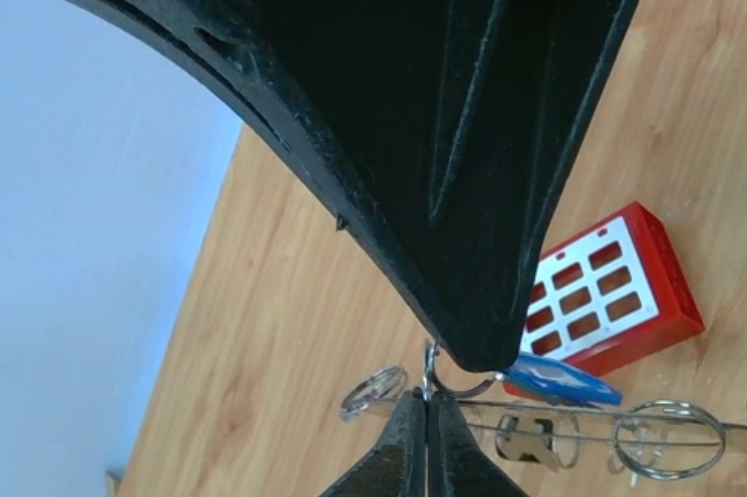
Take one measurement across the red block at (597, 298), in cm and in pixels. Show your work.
True size: about 6.7 cm
Edges: (572, 239), (626, 364)
Size in the image = sqrt((626 - 572)^2 + (364 - 239)^2) = 136 px
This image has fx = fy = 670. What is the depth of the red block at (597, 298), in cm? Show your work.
Depth = focal length * true size / size in the image = 670 * 6.7 / 136 = 33.0 cm
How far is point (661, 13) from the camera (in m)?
0.368
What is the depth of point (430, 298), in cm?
11.6
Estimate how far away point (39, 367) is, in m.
0.601
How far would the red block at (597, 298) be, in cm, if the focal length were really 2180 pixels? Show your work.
Depth = focal length * true size / size in the image = 2180 * 6.7 / 136 = 107.4 cm
